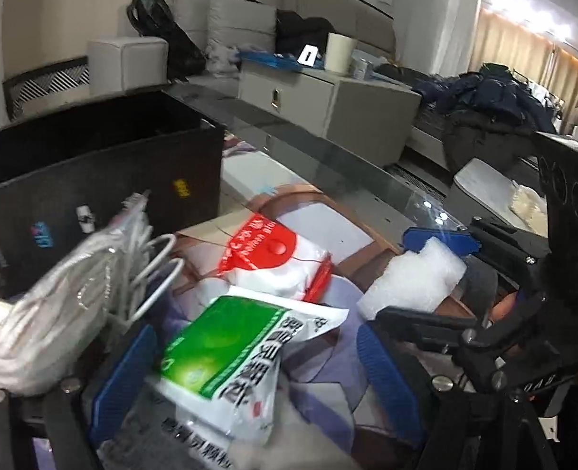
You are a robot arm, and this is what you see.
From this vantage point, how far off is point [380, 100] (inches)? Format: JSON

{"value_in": 36.7}

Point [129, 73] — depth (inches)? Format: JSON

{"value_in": 31.6}

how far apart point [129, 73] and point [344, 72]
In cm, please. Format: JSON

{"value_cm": 73.1}

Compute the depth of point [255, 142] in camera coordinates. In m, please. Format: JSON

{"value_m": 0.348}

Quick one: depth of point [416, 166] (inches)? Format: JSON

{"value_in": 65.7}

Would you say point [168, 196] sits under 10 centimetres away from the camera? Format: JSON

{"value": false}

